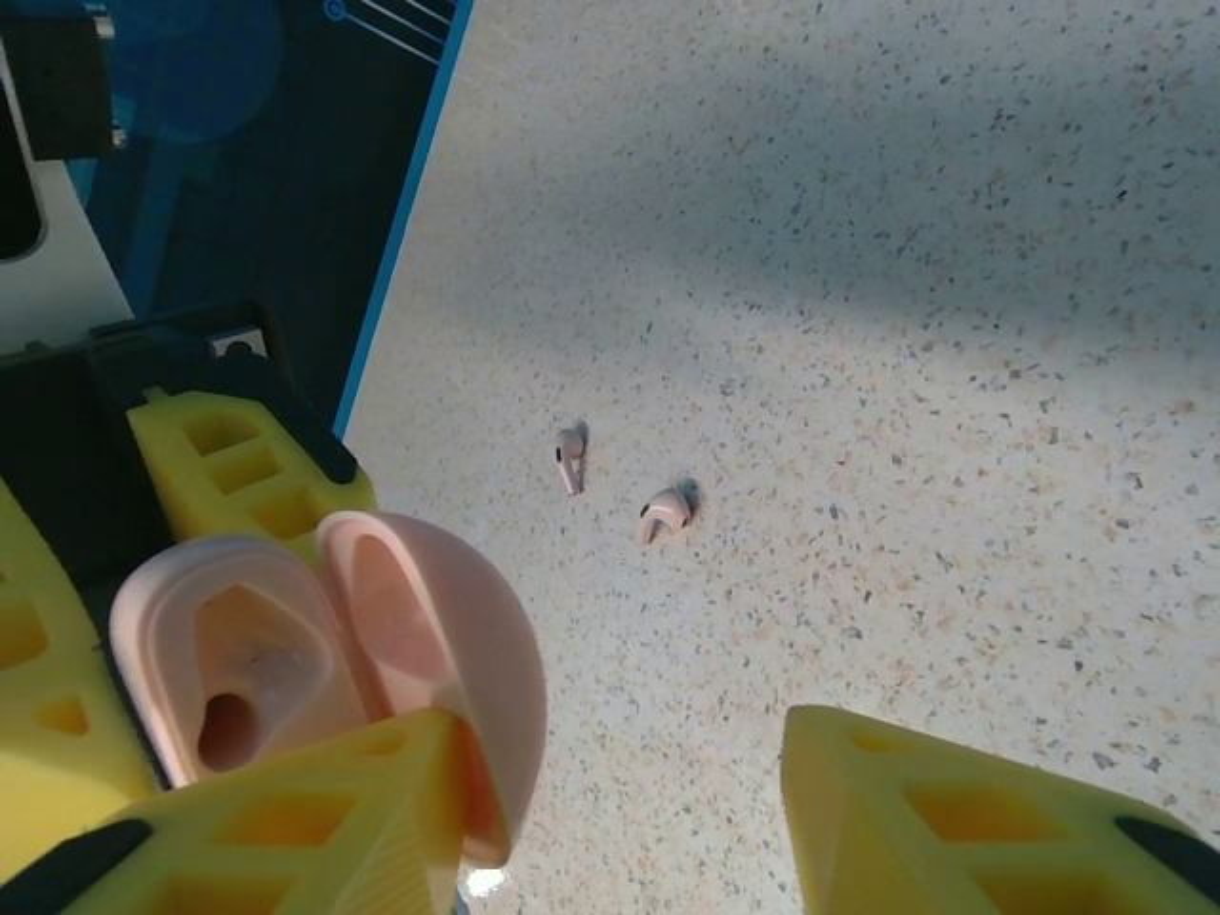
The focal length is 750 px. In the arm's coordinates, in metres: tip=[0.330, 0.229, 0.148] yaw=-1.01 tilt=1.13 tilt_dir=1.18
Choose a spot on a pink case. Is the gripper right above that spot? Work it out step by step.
Pink case: at (252, 656)
Where the gripper would land: (623, 742)
Gap right in the picture ≈ -0.017 m
Gap up in the picture ≈ 0.010 m
Picture right, in the arm's axes = (cos(yaw), sin(yaw)) = (cos(-1.01), sin(-1.01)) = (0.532, -0.847)
Picture up, in the arm's axes = (-sin(yaw), cos(yaw)) = (0.847, 0.532)
Move = gap right * picture right + gap up * picture up = -0.017 * (0.532, -0.847) + 0.010 * (0.847, 0.532) = (-0.001, 0.020) m
Goal = tip + move = (0.330, 0.229) + (-0.001, 0.020) = (0.329, 0.249) m
Length of the move = sqrt((-0.001)^2 + 0.020^2) = 0.02002 m
Lined up (within 0.02 m)? 0.02002 >= 0.02, so no
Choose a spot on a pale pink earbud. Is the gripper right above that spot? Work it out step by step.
Pale pink earbud: at (668, 509)
Where the gripper would land: (623, 742)
Gap right in the picture ≈ -0.126 m (measured parallel to the ground, though from here the point appears right of the landing spot)
Gap up in the picture ≈ 0.086 m
Picture right, in the arm's axes = (cos(yaw), sin(yaw)) = (cos(-1.01), sin(-1.01)) = (0.532, -0.847)
Picture up, in the arm's axes = (-sin(yaw), cos(yaw)) = (0.847, 0.532)
Move = gap right * picture right + gap up * picture up = -0.126 * (0.532, -0.847) + 0.086 * (0.847, 0.532) = (0.006, 0.152) m
Goal = tip + move = (0.330, 0.229) + (0.006, 0.152) = (0.336, 0.381) m
Length of the move = sqrt(0.006^2 + 0.152^2) = 0.152 m
Lined up (within 0.02 m)? 0.152 >= 0.02, so no
